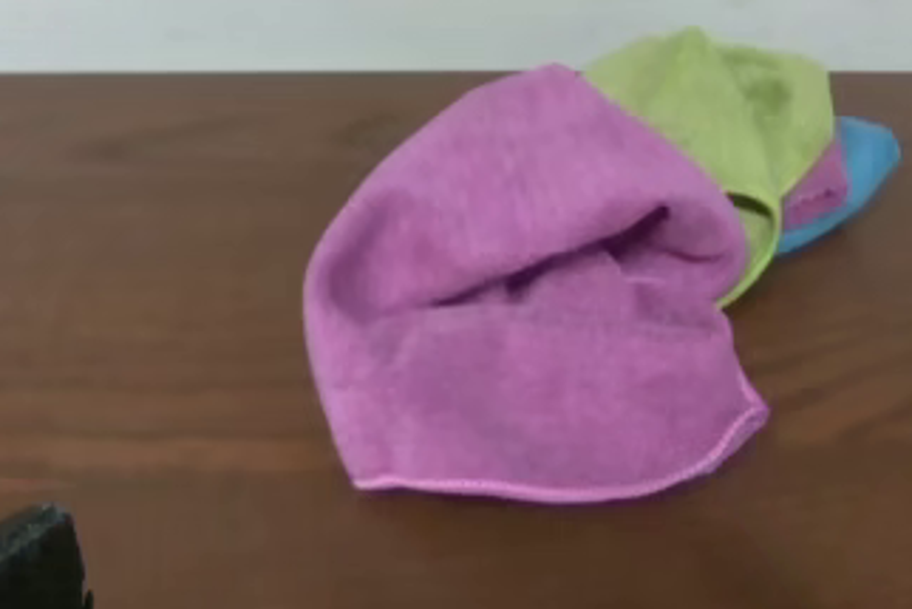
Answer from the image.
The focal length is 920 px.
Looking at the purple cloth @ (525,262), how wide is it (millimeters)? Around 176 mm.
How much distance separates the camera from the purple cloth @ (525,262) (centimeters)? Around 35.0 cm.
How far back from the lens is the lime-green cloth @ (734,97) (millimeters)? Around 435 mm.
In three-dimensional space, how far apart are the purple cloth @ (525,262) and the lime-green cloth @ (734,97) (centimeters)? Around 15.2 cm.
